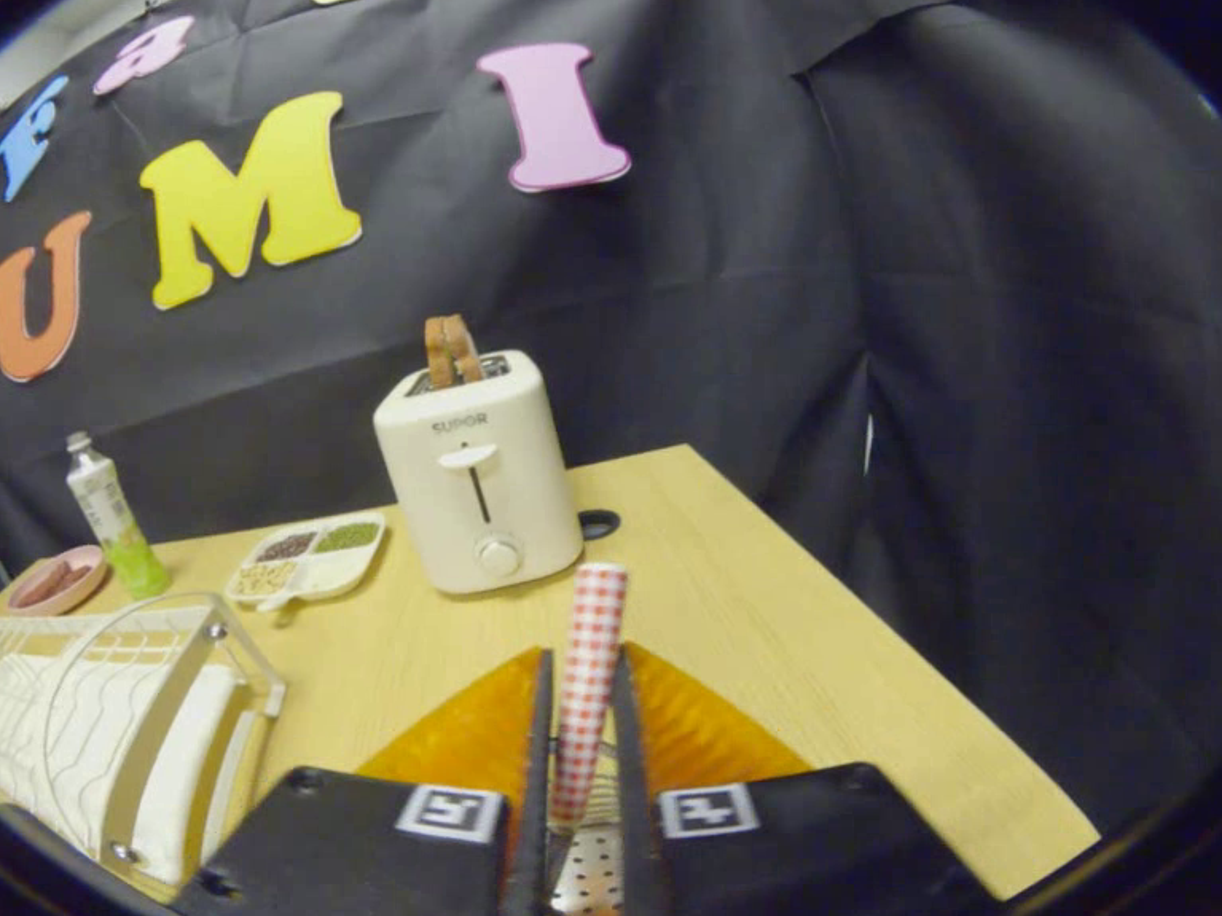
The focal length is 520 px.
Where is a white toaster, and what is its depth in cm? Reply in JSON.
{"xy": [464, 435], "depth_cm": 31.4}
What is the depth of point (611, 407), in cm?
64.8
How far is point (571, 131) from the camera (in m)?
0.525
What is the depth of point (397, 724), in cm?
24.4
